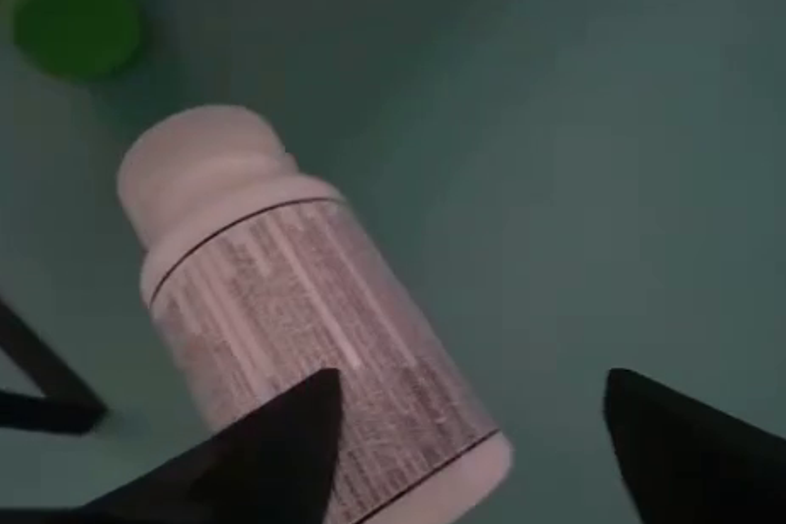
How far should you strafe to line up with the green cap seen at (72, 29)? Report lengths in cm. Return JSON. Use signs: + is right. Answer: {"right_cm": -14.4}
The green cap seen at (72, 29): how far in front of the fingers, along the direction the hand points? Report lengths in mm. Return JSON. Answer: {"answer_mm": 130}
